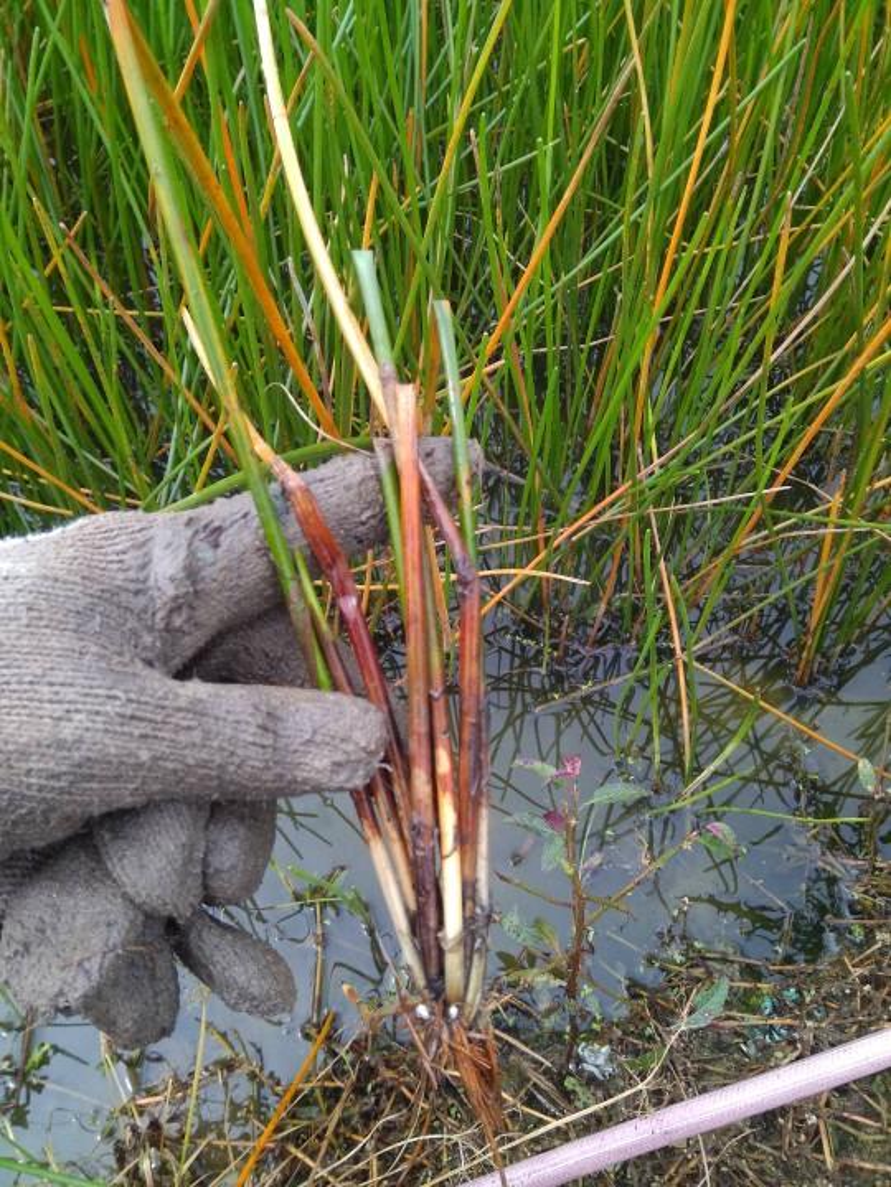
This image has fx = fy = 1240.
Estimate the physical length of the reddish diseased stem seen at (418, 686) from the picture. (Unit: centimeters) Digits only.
14.9
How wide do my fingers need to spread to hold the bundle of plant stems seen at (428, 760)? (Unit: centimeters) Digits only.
4.1
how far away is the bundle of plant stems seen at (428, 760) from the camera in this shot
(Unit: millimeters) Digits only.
308
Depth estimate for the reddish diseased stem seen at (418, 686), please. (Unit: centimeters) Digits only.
30.8
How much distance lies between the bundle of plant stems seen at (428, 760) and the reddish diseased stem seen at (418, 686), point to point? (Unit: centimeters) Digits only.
1.9
